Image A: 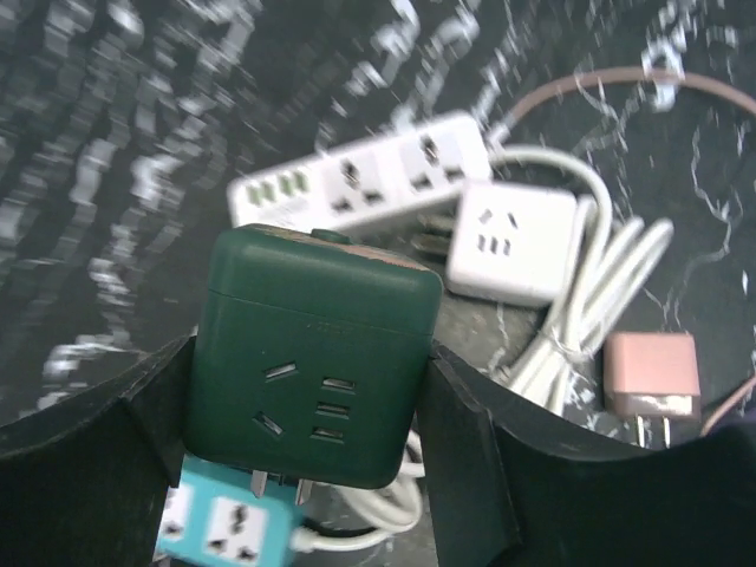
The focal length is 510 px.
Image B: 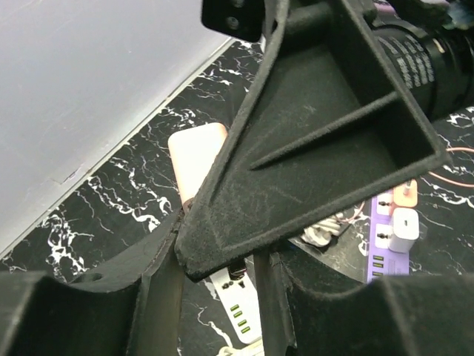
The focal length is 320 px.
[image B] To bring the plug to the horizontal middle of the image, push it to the left.
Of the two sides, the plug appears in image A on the right.
